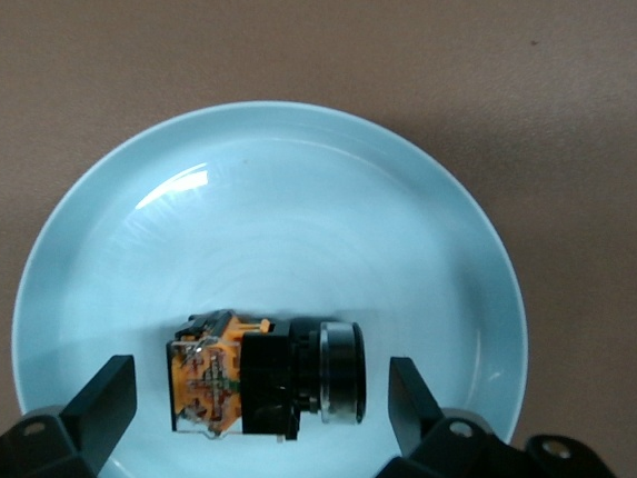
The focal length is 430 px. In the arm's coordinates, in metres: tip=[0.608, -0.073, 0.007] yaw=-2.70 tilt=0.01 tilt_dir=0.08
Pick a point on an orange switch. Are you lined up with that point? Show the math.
Orange switch: at (265, 381)
Spot straight below the gripper: (262, 381)
Gap right in the picture ≈ 0.003 m
Gap up in the picture ≈ 0.011 m
Picture right, in the arm's axes = (cos(yaw), sin(yaw)) = (cos(-2.70), sin(-2.70)) = (-0.904, -0.427)
Picture up, in the arm's axes = (-sin(yaw), cos(yaw)) = (0.427, -0.904)
Move = gap right × picture right + gap up × picture up = 0.003 × (-0.904, -0.427) + 0.011 × (0.427, -0.904) = (0.002, -0.011) m
New position = tip + move = (0.608, -0.073) + (0.002, -0.011) = (0.610, -0.084) m
Length of the move = √(0.002² + (-0.011)²) = 0.011 m
Lined up (within 0.02 m)? 0.011 < 0.02, so yes
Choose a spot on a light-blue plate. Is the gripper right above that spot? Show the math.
Light-blue plate: at (265, 169)
Spot straight below the gripper: (262, 381)
Gap right in the picture ≈ 0.002 m
Gap up in the picture ≈ 0.080 m
Picture right, in the arm's axes = (cos(yaw), sin(yaw)) = (cos(-2.70), sin(-2.70)) = (-0.904, -0.427)
Picture up, in the arm's axes = (-sin(yaw), cos(yaw)) = (0.427, -0.904)
Move = gap right × picture right + gap up × picture up = 0.002 × (-0.904, -0.427) + 0.080 × (0.427, -0.904) = (0.032, -0.073) m
New position = tip + move = (0.608, -0.073) + (0.032, -0.073) = (0.640, -0.146) m
Length of the move = √(0.032² + (-0.073)²) = 0.080 m
Lined up (within 0.02 m)? 0.080 ≥ 0.02, so no
